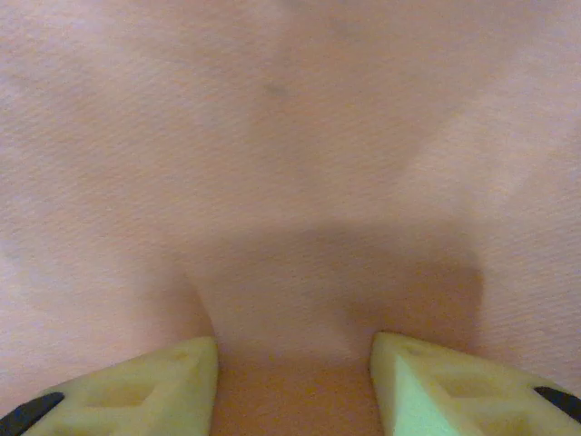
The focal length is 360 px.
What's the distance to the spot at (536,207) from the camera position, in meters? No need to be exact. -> 0.08
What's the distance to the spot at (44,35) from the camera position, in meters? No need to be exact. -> 0.07
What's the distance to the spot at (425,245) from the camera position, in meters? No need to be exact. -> 0.08
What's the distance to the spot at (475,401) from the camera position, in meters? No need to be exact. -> 0.06
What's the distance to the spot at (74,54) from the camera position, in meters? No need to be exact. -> 0.07
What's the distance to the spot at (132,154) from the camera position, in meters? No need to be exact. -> 0.08
